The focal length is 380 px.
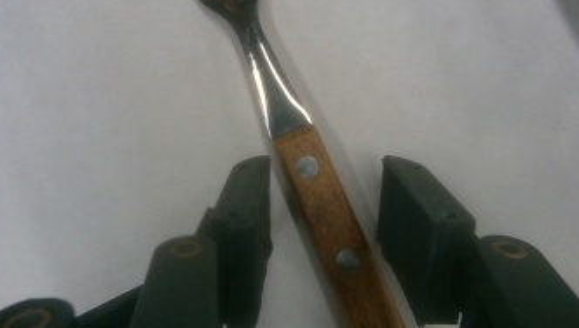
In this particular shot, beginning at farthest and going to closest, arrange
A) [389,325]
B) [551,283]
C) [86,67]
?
[86,67] → [389,325] → [551,283]

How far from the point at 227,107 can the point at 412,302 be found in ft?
0.248

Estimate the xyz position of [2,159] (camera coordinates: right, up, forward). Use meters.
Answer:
(-0.091, 0.001, 0.120)

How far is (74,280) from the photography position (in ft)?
0.381

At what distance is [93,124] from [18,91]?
0.092 feet

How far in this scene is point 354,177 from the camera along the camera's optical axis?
0.114 metres

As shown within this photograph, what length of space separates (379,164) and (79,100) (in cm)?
9.6

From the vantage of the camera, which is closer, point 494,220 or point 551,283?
point 551,283

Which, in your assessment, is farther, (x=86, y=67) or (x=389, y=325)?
(x=86, y=67)

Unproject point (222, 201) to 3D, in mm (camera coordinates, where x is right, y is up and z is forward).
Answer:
(-13, -8, 77)

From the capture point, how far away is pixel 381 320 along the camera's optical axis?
99 millimetres

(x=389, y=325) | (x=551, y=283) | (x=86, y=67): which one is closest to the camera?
(x=551, y=283)

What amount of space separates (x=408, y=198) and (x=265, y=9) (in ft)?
0.252

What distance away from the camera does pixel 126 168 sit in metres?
0.118

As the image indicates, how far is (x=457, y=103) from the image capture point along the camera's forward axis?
11.4 cm

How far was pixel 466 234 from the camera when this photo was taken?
69 mm

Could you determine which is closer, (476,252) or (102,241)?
(476,252)

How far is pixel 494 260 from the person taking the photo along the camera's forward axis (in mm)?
63

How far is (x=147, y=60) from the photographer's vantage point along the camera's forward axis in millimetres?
121

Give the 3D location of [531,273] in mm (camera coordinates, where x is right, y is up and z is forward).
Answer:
(39, -17, 60)

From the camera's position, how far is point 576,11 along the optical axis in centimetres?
11.4

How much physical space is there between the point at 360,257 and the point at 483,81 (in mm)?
66

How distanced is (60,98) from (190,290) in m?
0.096
